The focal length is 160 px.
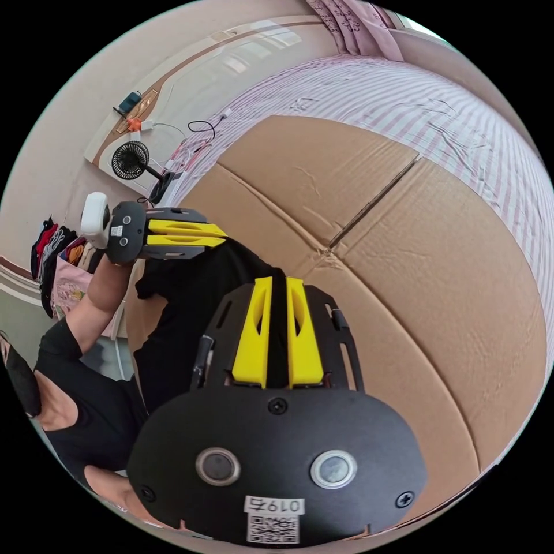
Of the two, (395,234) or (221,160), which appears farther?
(221,160)

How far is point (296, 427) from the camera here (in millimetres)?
38

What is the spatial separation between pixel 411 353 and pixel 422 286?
0.274ft

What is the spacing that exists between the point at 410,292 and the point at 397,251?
5.5 cm

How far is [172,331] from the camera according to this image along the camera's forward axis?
0.308 meters

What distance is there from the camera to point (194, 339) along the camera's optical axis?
10.79 inches

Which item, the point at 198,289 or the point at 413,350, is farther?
the point at 198,289

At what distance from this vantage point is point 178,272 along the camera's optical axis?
0.346 m

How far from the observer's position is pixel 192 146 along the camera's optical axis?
627mm

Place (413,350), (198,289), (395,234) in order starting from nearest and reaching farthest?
(413,350) < (395,234) < (198,289)

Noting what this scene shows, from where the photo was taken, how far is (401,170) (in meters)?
0.184

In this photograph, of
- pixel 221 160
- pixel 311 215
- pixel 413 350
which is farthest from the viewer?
pixel 221 160

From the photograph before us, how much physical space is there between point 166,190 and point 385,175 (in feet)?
2.764

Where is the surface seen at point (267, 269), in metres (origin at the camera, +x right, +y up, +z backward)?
(-0.018, 0.018, -0.247)

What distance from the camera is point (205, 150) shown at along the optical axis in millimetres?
549

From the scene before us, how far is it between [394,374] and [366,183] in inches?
10.83

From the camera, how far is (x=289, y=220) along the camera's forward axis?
10.21 inches

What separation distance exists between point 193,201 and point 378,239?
0.518 metres

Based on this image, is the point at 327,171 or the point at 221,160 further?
the point at 221,160

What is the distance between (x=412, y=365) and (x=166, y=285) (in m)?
0.505

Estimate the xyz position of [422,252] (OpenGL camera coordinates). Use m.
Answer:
(0.188, 0.038, -0.161)

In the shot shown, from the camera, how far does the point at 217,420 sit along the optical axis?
3.9 cm

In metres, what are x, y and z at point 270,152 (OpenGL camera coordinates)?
(-0.022, 0.319, -0.328)
